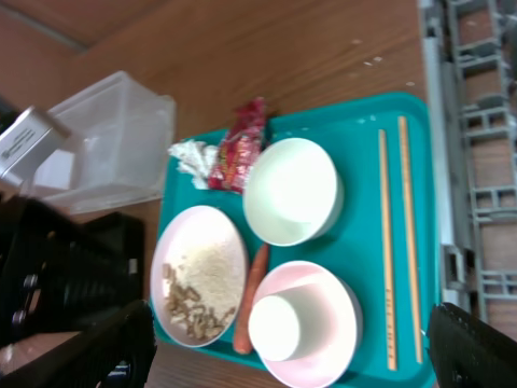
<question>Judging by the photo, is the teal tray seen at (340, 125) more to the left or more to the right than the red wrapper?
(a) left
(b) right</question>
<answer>(b)</answer>
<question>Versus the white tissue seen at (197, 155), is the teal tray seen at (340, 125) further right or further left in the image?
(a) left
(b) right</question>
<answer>(b)</answer>
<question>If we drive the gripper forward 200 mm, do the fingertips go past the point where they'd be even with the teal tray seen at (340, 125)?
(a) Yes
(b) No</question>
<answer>(b)</answer>
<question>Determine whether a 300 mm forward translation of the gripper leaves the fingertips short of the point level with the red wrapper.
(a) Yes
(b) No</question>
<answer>(a)</answer>
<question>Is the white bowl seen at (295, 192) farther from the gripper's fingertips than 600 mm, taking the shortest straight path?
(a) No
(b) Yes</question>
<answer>(a)</answer>
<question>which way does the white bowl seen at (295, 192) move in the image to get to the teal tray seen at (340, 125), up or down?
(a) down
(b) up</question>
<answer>(b)</answer>
